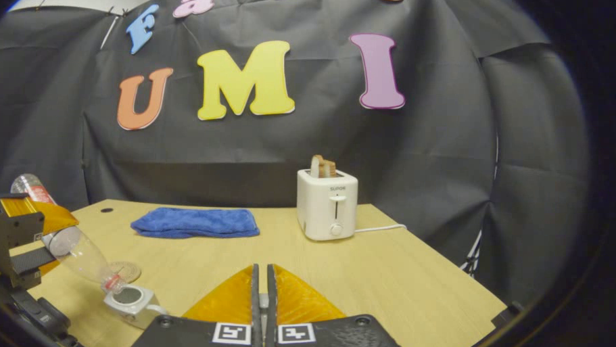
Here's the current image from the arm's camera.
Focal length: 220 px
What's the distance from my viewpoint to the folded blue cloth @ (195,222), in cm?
Looks like 53.2 centimetres.
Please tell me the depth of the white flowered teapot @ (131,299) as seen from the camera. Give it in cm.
Somewhere near 16.1 centimetres.
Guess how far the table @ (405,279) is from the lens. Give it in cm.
The camera is 32.6 centimetres from the table @ (405,279).
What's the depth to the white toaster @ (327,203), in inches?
Depth: 19.1 inches.
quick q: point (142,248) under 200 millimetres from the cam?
no
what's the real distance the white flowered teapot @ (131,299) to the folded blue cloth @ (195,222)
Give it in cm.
Around 38.4 centimetres.
